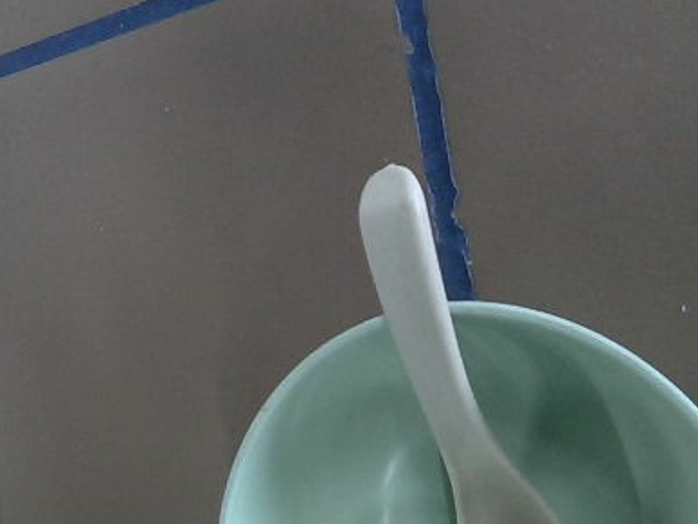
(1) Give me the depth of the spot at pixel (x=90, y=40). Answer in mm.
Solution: Its depth is about 333 millimetres.
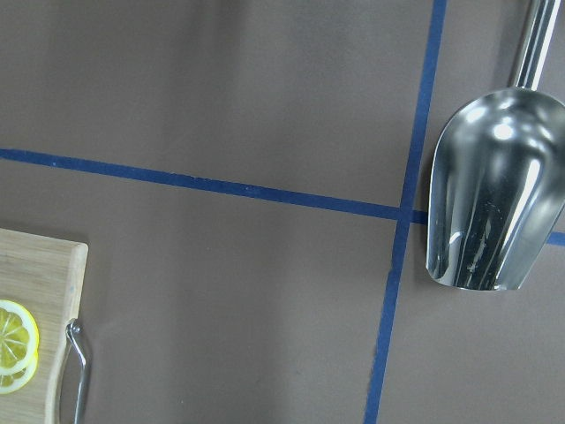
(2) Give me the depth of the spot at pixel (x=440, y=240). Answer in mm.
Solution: Its depth is about 301 millimetres.
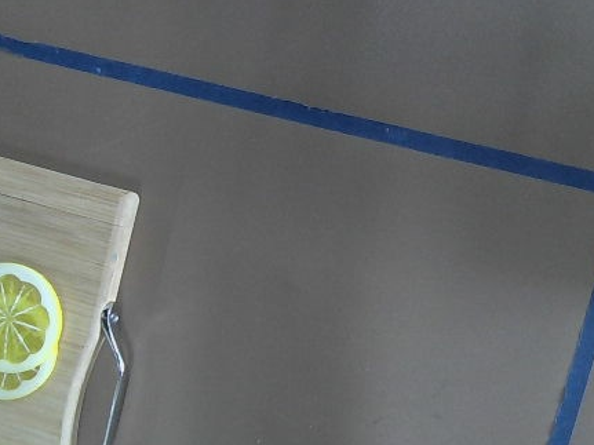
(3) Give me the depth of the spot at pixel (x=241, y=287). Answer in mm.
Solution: Its depth is about 345 millimetres.
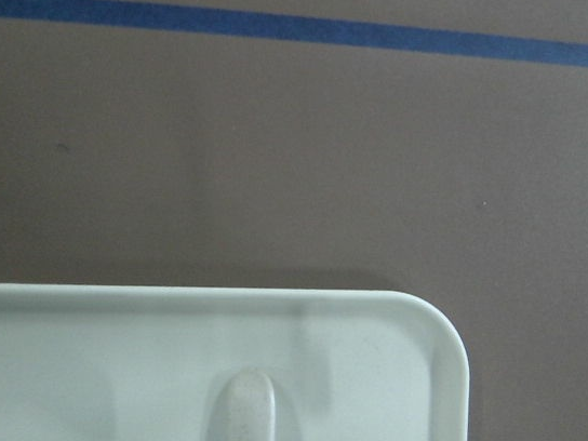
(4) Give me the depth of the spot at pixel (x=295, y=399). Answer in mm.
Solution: Its depth is about 189 millimetres.
